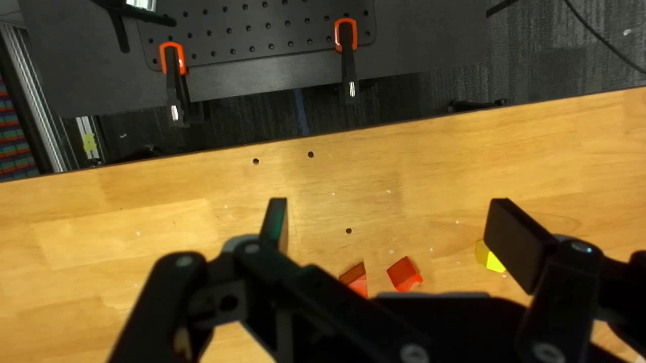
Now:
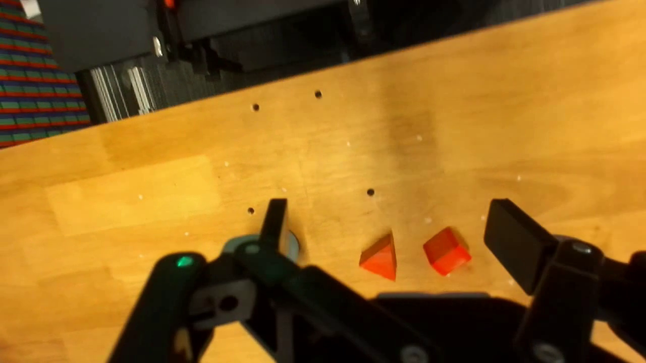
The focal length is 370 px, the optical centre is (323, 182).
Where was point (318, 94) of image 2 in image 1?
[310, 154]
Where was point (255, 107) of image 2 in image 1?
[255, 161]
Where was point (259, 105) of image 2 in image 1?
[259, 159]
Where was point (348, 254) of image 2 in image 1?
hidden
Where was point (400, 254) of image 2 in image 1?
[370, 277]
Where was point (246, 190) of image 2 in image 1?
[242, 228]
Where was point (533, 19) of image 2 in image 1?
[473, 112]
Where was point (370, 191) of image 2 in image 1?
[348, 230]
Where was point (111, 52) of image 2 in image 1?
[114, 104]
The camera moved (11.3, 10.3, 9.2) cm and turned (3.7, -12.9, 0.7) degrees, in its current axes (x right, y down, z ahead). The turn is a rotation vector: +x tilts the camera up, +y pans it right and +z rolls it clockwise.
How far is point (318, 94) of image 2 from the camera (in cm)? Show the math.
Same point in image 1: (310, 154)
Lens distortion: small
Corrected for the turn = (310, 154) rotated by (-3.7, 12.9, -0.7) degrees = (394, 177)
Disparity in y = 177 - 94 = 83 px
Pixels from centre = 177 - 182 = -5 px
Depth = (focal length * move down - pixels from centre * move ahead) / disparity = (370 * 10.3 - (-5) * 9.2) / 83 = (3811 - (-46)) / 83 = 3857 / 83 = 46.5 cm
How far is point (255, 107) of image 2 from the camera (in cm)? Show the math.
Same point in image 1: (255, 161)
Lens distortion: small
Corrected for the turn = (255, 161) rotated by (-3.7, 12.9, -0.7) degrees = (339, 185)
Disparity in x = 339 - 255 = 84 px
Pixels from centre = 339 - 323 = 16 px
Depth = (focal length * move right - pixels from centre * move ahead) / disparity = (370 * 11.3 - 16 * 9.2) / 84 = (4181 - 147.2) / 84 = 4033.8 / 84 = 48.0 cm
